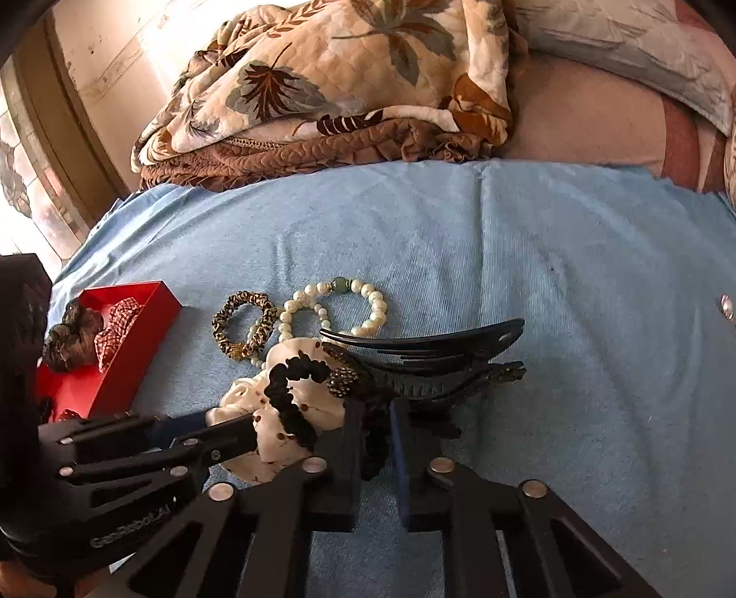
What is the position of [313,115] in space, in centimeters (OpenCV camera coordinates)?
(-7.0, -23.8, 33.3)

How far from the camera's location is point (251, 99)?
31.4 cm

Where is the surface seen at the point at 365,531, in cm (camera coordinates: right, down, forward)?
(-0.1, 10.7, 10.9)

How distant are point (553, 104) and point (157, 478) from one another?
0.479 metres

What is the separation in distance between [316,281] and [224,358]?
9.0 cm

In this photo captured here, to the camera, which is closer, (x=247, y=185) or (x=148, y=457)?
(x=148, y=457)

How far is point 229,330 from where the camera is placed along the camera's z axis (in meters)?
0.215

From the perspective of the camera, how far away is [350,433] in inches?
3.63

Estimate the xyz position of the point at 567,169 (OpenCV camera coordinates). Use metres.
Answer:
(0.238, -0.164, 0.284)

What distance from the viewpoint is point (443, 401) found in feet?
0.402

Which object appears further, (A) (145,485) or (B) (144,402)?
(B) (144,402)

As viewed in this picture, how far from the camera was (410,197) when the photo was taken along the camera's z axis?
0.927 ft

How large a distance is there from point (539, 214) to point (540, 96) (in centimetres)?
19.8

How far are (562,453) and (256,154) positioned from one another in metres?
0.484

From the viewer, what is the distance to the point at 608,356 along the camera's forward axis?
133mm

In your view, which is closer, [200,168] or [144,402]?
[144,402]

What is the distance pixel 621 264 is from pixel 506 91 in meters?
0.227

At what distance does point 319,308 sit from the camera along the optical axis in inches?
8.09

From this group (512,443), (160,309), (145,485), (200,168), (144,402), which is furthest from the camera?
(200,168)

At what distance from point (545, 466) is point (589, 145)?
39.6 centimetres

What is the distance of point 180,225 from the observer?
1.216ft

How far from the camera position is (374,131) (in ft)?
1.117

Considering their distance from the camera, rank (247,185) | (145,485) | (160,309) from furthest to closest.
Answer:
(247,185)
(160,309)
(145,485)
